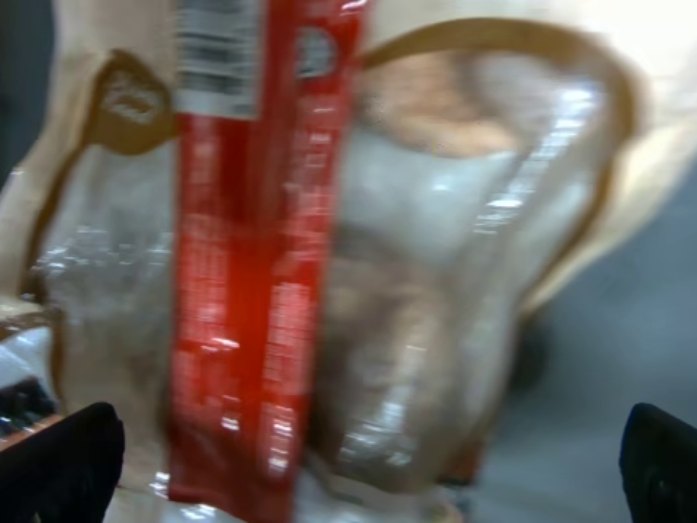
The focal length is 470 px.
Please tell me the depth of the spot at pixel (x=359, y=395) as seen from the camera.
(A) 0.046 metres
(B) 0.096 metres
Answer:
(B) 0.096 metres
Report the point-to-point distance between the spot at pixel (x=551, y=419) and the spot at pixel (x=655, y=26).
(A) 0.096 metres
(B) 0.206 metres
Answer:
(A) 0.096 metres
Give the depth of the spot at pixel (x=289, y=25) relative to the camera.
(A) 0.074 metres
(B) 0.136 metres
(C) 0.251 metres
Answer:
(A) 0.074 metres
Depth reading at the spot at pixel (x=551, y=419)?
(A) 0.246 metres
(B) 0.065 metres
(C) 0.126 metres
Answer:
(C) 0.126 metres
The spot at pixel (x=16, y=253) or the spot at pixel (x=655, y=26), farther from camera?
(A) the spot at pixel (x=655, y=26)
(B) the spot at pixel (x=16, y=253)
Answer:
(B) the spot at pixel (x=16, y=253)
please estimate depth for the spot at pixel (x=82, y=28)
(A) 0.207 metres
(B) 0.047 metres
(C) 0.099 metres
Answer:
(C) 0.099 metres
Please estimate how far the spot at pixel (x=82, y=28) lies from the spot at pixel (x=639, y=51).
(A) 0.108 metres
(B) 0.209 metres
(C) 0.056 metres
(D) 0.405 metres
Answer:
(A) 0.108 metres
What's the depth to the spot at pixel (x=639, y=51)?
(A) 0.317 metres
(B) 0.159 metres
(C) 0.080 metres
(D) 0.632 metres
Answer:
(C) 0.080 metres
